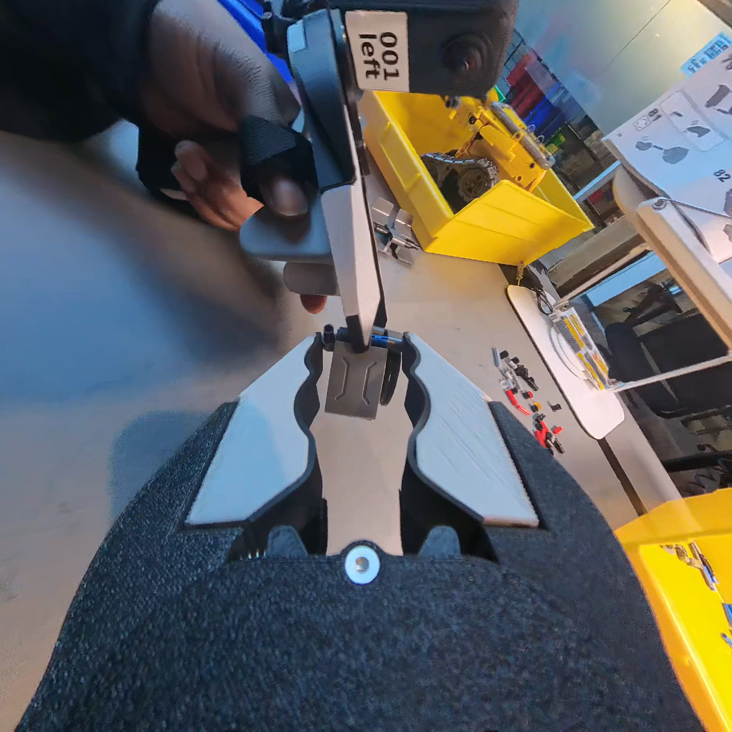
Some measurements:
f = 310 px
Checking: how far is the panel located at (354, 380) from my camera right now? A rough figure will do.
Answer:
Approx. 139 mm.
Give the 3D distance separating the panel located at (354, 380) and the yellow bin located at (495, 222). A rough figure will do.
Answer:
Approx. 289 mm.
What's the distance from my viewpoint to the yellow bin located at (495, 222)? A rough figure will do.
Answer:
Approx. 331 mm.
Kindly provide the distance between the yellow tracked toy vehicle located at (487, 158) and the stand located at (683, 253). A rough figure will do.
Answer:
Approx. 223 mm.
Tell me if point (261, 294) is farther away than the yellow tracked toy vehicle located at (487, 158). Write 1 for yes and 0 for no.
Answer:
0
